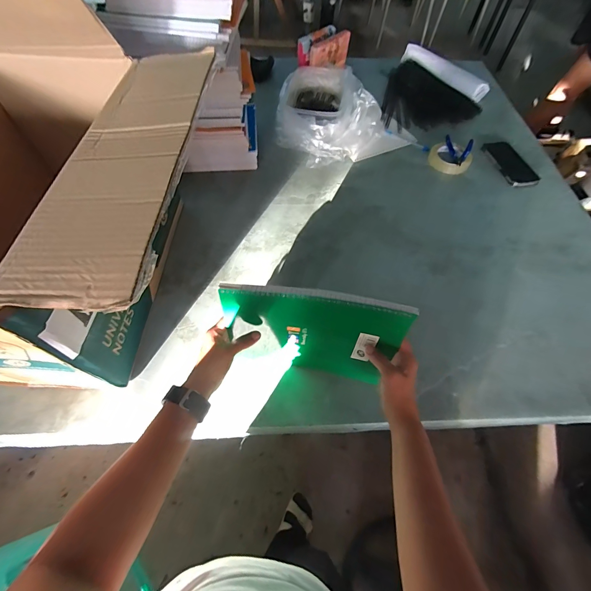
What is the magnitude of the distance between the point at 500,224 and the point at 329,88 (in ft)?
2.074

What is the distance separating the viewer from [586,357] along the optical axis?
544mm

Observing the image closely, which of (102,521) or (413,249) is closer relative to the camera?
(102,521)

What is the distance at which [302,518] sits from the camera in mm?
1086

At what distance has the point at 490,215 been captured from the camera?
0.730 m

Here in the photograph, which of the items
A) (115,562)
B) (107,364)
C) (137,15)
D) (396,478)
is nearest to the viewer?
(115,562)

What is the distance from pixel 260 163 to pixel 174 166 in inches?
20.28

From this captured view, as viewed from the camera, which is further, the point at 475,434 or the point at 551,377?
the point at 475,434

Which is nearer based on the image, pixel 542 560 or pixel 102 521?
pixel 102 521

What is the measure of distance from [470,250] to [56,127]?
0.880 meters

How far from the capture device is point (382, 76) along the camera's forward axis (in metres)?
0.995

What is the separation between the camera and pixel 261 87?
38.62 inches

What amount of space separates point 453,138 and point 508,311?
52.1 cm

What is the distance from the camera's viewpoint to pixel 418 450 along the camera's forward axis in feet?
1.193

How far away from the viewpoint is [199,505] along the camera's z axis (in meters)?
1.114

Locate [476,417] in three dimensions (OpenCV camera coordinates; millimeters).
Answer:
(297, 201, 502)

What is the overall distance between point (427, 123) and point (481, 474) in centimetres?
127.3

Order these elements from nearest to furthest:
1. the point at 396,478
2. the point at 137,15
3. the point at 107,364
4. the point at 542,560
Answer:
the point at 396,478
the point at 107,364
the point at 137,15
the point at 542,560

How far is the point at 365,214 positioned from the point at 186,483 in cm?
113.6

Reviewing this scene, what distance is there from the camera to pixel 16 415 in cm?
48.0

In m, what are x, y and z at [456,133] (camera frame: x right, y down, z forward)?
(0.456, -0.461, 0.868)

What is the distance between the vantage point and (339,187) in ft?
2.498

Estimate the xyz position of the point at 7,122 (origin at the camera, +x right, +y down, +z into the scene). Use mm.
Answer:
(-510, -306, 543)
